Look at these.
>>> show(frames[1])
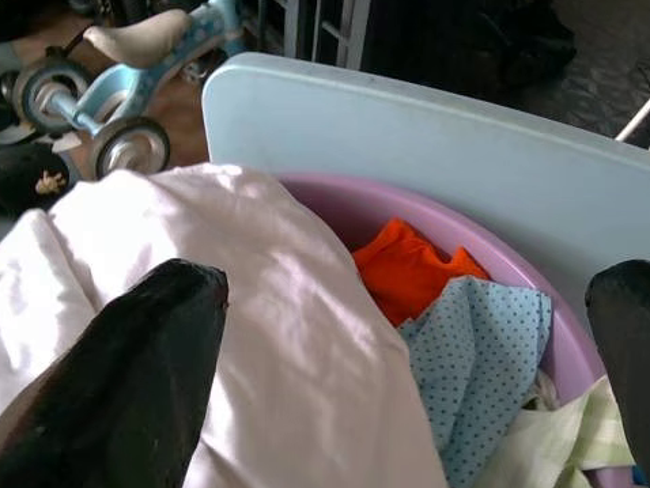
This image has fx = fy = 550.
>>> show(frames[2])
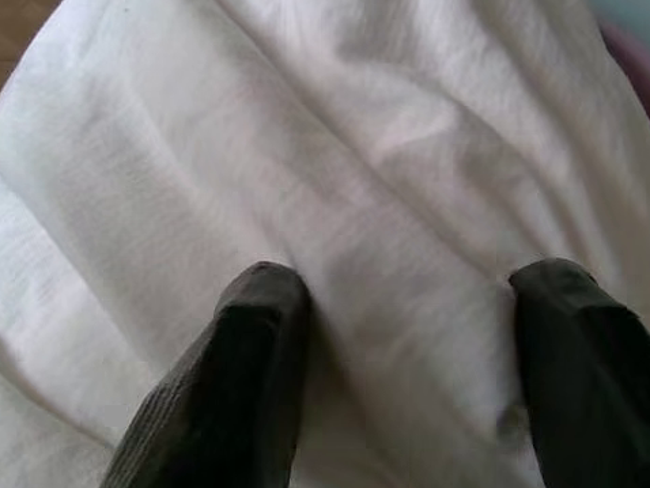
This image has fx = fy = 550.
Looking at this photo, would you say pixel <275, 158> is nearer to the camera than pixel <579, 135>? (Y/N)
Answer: Y
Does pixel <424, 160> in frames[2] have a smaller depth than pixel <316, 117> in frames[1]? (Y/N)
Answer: Y
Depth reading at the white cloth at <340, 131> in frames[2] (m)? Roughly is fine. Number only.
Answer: 0.11
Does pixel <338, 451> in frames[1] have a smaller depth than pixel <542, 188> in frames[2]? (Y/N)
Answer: N
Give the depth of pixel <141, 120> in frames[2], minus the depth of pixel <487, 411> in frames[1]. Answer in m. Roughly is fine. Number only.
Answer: -0.20
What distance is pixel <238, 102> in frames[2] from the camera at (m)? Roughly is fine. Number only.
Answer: 0.11
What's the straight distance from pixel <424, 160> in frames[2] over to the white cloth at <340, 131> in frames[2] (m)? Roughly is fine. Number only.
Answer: 0.02
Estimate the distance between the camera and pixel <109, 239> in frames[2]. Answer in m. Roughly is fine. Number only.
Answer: 0.11
